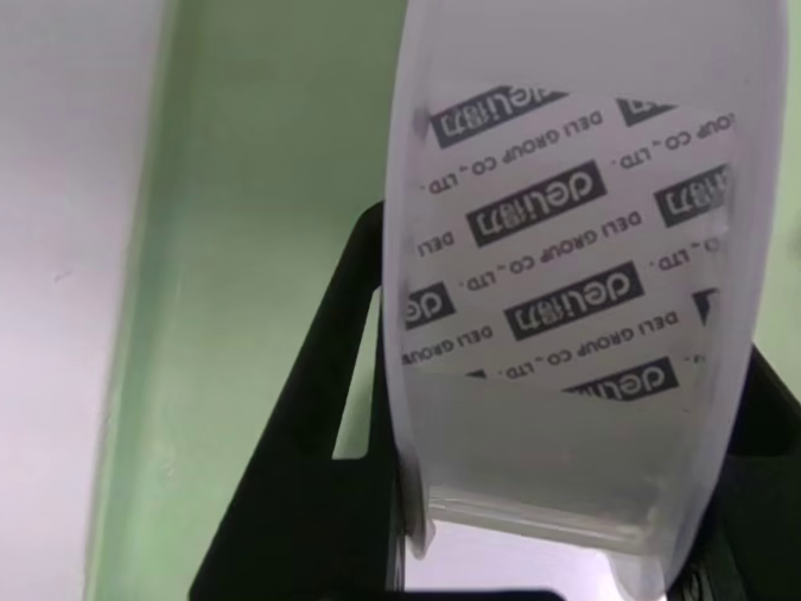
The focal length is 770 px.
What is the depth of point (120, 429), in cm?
19.5
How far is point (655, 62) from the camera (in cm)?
11.1
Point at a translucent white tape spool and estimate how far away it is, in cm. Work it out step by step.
Location: (574, 229)
Edges: (387, 184), (766, 243)
Size in pixels = sqrt((766 - 387)^2 + (243 - 184)^2) = 384 px
Real size ≈ 5.5 cm
Distance from the camera = focal length * real size / size in pixels = 770 * 5.5 / 384 = 11.0 cm
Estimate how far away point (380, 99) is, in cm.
18.4
